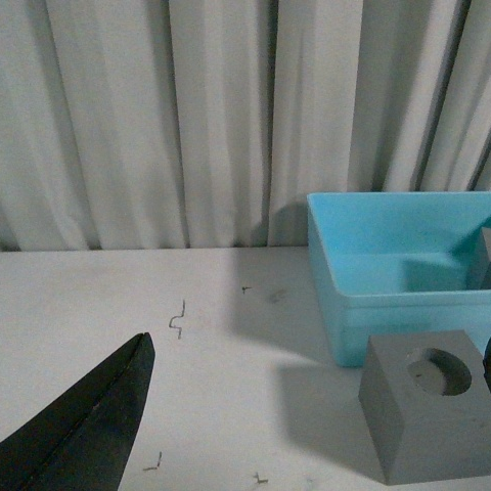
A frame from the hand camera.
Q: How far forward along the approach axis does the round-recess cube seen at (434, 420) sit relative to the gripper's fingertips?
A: Approx. 10.8cm
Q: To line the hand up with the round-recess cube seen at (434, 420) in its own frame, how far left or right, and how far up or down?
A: Right 10.3cm and down 17.4cm
